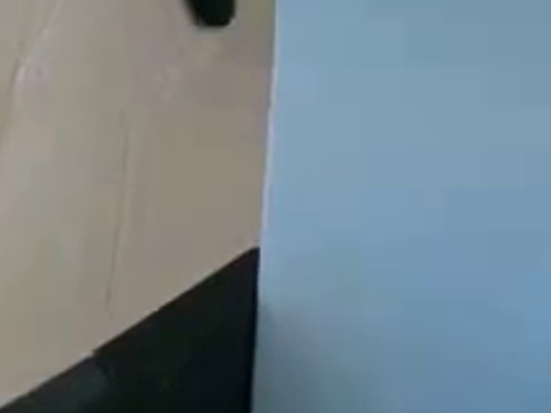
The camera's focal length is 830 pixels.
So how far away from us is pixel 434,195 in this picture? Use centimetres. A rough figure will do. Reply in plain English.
Pixel 434,195 lies at roughly 9 centimetres from the camera.

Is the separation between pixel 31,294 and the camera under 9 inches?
yes

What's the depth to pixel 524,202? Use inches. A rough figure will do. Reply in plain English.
The camera is separated from pixel 524,202 by 3 inches.

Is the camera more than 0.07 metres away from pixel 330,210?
yes

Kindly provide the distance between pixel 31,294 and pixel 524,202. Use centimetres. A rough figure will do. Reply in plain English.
Pixel 31,294 and pixel 524,202 are 10 centimetres apart.

